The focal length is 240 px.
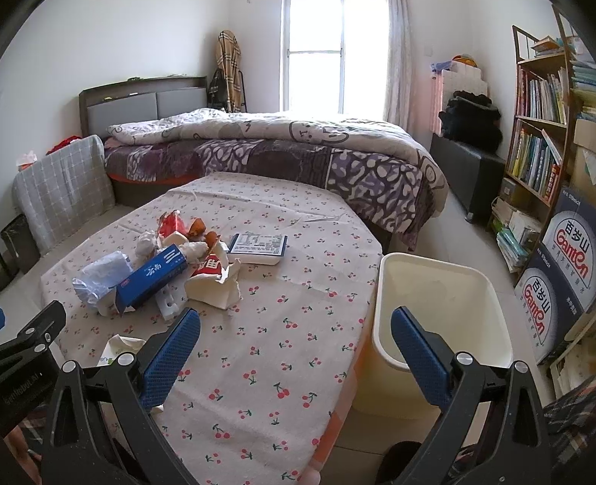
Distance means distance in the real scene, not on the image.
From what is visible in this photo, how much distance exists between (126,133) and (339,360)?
1.668 metres

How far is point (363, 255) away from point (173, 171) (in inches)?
32.52

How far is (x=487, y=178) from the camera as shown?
87.8 centimetres

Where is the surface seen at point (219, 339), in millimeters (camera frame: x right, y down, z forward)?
(-89, 110, 244)

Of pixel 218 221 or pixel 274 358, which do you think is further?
pixel 218 221

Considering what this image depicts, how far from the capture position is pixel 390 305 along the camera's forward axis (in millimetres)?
429

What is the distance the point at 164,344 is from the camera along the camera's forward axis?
74 millimetres

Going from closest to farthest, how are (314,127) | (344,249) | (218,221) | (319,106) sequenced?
(344,249), (218,221), (314,127), (319,106)

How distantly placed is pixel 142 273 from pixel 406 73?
8.592ft

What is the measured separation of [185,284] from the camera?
27.5 cm

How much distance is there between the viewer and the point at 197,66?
1.859m

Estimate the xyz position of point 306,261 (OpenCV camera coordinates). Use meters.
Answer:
(0.013, 0.029, 0.364)

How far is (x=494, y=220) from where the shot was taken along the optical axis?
0.905m

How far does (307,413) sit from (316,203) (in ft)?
1.438

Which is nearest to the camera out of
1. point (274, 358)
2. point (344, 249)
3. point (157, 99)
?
point (274, 358)

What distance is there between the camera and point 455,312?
0.379m

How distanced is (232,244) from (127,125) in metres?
1.576

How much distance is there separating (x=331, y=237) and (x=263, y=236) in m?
0.121

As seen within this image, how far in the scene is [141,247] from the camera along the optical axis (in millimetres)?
320

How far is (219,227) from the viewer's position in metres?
0.445

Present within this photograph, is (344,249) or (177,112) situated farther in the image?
(177,112)

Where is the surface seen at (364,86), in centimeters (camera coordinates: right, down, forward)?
(72.0, -169.4, 208.1)
